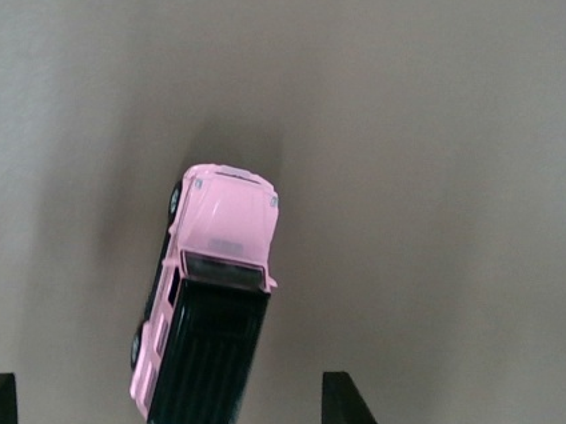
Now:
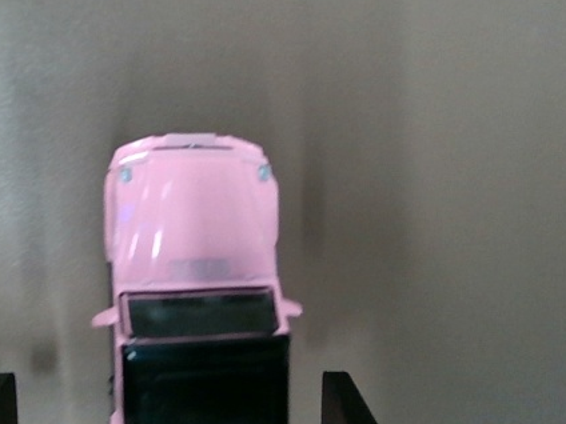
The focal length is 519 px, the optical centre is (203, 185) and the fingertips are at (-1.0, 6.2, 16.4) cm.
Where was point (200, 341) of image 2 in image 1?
[223, 285]
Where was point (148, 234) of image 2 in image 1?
[203, 220]
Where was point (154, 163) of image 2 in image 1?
[215, 181]
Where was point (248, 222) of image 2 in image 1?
[259, 227]
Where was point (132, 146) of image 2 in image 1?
[203, 167]
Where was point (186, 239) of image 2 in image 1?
[223, 228]
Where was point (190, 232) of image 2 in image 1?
[226, 225]
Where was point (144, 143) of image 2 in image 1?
[210, 167]
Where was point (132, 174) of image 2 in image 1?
[202, 184]
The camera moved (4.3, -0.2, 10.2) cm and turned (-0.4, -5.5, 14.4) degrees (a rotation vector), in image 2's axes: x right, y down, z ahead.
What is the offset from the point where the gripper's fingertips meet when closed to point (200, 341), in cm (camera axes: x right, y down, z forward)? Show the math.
Match in image 1: (223, 285)
Lens distortion: small
Corrected for the turn = (223, 285) rotated by (0.4, 5.5, -14.4) degrees = (297, 268)
Shift in x = 297 − 200 = 97 px
Pixels from centre = 297 − 203 = 94 px
Depth = (focal length × move right − pixels from centre × move ahead) / shift = (519 × 4.3 − 94 × 10.2) / 97 = (2231.7 − 958.8) / 97 = 1272.9 / 97 = 13.1 cm
Right of the camera = (x − centre x) × depth / focal length = (200 − 203) × 13.1 / 519 = -0.1 cm
Down from the camera = (y − centre y) × depth / focal length = (341 − 185) × 13.1 / 519 = 3.9 cm
Offset = (right, down, depth) − fingertips = (-0.1, 3.9, 13.1) − (-1.0, 6.2, 16.4) = (0.9, -2.3, -3.3) cm
Between the fingers? no
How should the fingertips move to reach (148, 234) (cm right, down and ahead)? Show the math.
Match in image 1: (203, 220)
Lens distortion: small
Corrected for the turn = (203, 220) rotated by (0.4, 5.5, -14.4) degrees = (261, 209)
Shift in x = 261 − 148 = 113 px
Pixels from centre = 261 − 203 = 58 px
Depth = (focal length × move right − pixels from centre × move ahead) / shift = (519 × 4.3 − 58 × 10.2) / 113 = (2231.7 − 591.6) / 113 = 1640.1 / 113 = 14.5 cm
Right of the camera = (x − centre x) × depth / focal length = (148 − 203) × 14.5 / 519 = -1.5 cm
Down from the camera = (y − centre y) × depth / focal length = (234 − 185) × 14.5 / 519 = 1.4 cm
Offset = (right, down, depth) − fingertips = (-1.5, 1.4, 14.5) − (-1.0, 6.2, 16.4) = (-0.5, -4.8, -1.9) cm
Between the fingers? no
